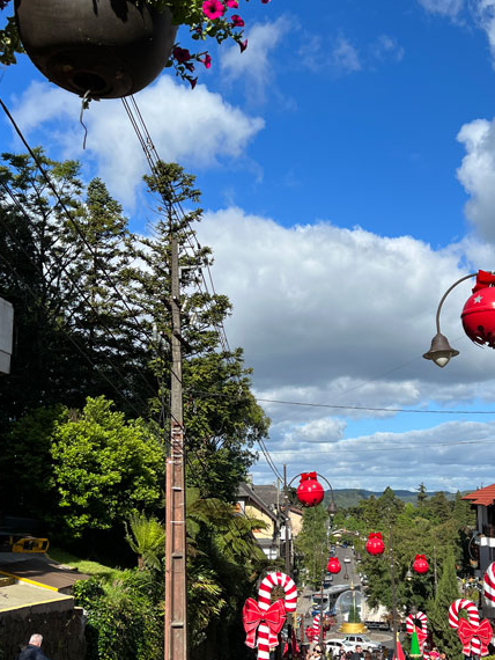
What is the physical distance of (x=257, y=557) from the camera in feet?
103

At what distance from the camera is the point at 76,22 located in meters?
2.89

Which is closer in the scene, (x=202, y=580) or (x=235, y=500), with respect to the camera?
(x=202, y=580)

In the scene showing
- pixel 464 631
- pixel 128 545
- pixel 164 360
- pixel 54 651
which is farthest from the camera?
pixel 164 360

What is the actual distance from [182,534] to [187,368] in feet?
64.1

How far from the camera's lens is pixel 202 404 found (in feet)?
119

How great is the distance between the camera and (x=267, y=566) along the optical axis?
33.0 metres

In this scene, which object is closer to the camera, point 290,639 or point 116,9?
point 116,9

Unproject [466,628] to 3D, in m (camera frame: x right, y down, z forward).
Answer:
(6.13, 8.34, 21.18)

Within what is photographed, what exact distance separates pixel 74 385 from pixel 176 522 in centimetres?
1990

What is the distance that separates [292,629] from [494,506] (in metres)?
20.8

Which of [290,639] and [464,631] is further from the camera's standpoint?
[290,639]

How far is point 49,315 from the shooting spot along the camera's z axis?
3616 centimetres

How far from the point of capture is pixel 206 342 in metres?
39.0

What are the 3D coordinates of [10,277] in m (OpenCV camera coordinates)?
(-10.44, -2.28, 35.49)

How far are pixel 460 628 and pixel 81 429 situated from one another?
13.0 m

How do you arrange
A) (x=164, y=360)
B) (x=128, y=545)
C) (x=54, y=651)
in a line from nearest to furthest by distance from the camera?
1. (x=54, y=651)
2. (x=128, y=545)
3. (x=164, y=360)

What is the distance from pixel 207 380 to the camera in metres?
37.2

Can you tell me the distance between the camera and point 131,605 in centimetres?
1890

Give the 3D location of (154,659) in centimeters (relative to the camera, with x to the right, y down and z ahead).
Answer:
(-235, 830, 1944)

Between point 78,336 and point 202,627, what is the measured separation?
775 inches

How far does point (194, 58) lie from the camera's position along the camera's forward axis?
3533 mm

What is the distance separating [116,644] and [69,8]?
55.4ft
